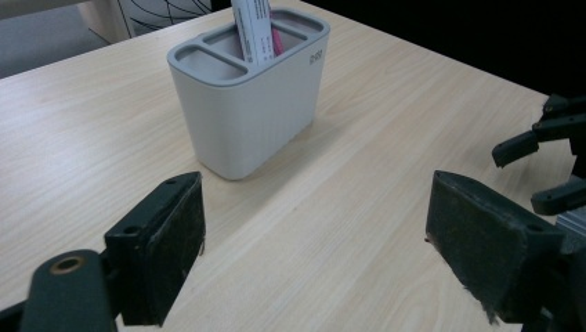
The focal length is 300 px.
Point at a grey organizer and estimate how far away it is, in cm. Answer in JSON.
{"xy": [245, 114], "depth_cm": 23.9}
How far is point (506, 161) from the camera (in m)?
0.302
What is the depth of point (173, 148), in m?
0.320
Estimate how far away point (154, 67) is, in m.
0.426
